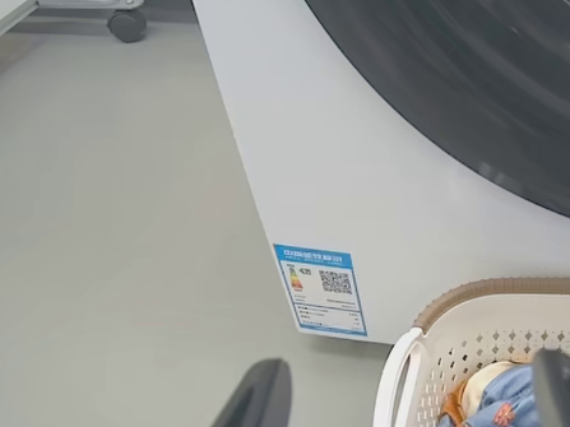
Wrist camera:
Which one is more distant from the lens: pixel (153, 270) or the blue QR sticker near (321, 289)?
pixel (153, 270)
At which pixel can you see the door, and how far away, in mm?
(476, 91), 341 mm
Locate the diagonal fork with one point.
No diagonal fork visible.
